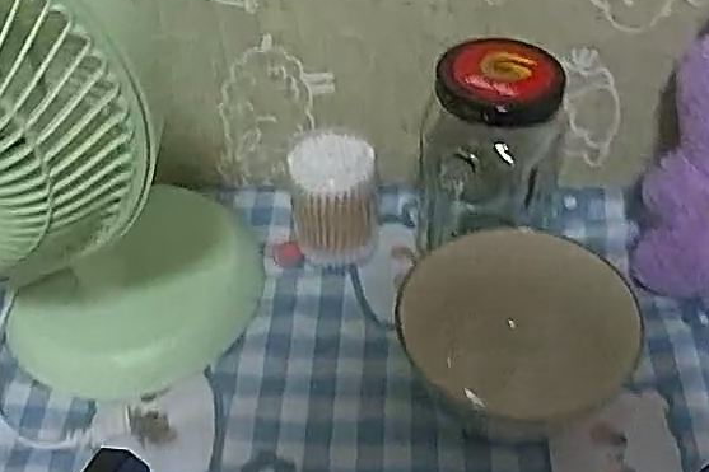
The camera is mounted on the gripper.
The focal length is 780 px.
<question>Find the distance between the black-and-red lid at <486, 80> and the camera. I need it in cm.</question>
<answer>It's about 40.8 cm away.</answer>
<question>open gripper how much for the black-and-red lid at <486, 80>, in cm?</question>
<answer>It's about 7.0 cm across.</answer>
